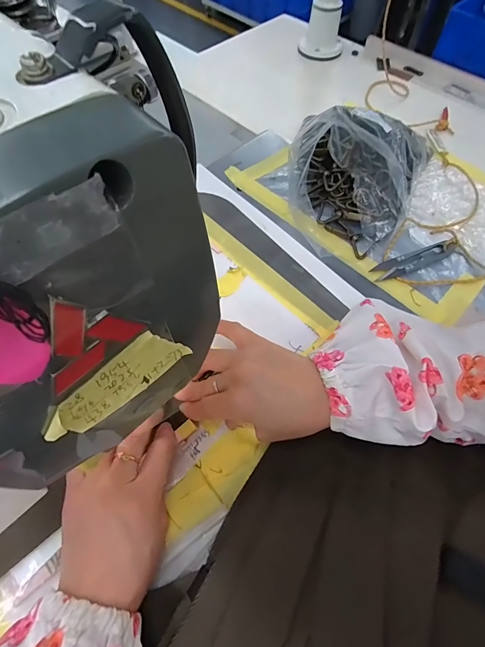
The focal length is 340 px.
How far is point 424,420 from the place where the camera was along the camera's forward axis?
225mm

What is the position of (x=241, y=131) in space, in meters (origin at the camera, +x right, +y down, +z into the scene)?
(-0.001, -0.287, 0.515)

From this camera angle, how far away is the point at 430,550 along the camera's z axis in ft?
0.667

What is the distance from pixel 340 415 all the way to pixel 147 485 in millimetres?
138

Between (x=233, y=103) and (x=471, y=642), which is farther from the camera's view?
(x=233, y=103)

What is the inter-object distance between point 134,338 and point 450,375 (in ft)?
0.715

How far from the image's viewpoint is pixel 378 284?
370 millimetres

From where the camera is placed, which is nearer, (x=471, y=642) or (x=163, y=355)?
(x=163, y=355)

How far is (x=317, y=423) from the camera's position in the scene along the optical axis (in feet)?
0.790

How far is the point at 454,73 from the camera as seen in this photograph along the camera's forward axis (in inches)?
22.61

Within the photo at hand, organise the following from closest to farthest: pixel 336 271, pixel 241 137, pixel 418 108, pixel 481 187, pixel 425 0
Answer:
pixel 336 271 < pixel 481 187 < pixel 241 137 < pixel 418 108 < pixel 425 0

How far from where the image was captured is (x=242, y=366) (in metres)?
0.251

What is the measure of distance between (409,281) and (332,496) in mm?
244

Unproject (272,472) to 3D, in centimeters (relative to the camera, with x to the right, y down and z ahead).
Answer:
(2.2, 11.2, 25.9)

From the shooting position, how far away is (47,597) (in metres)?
0.209

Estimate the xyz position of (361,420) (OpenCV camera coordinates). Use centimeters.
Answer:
(8.0, 6.5, 23.0)

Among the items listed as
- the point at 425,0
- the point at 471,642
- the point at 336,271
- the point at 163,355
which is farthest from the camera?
the point at 425,0

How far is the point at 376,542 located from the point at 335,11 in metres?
0.763

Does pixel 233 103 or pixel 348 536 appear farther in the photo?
pixel 233 103

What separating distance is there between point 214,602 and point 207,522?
0.061 meters

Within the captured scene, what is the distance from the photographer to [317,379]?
24.4 cm

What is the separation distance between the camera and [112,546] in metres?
0.213

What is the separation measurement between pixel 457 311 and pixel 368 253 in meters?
0.108
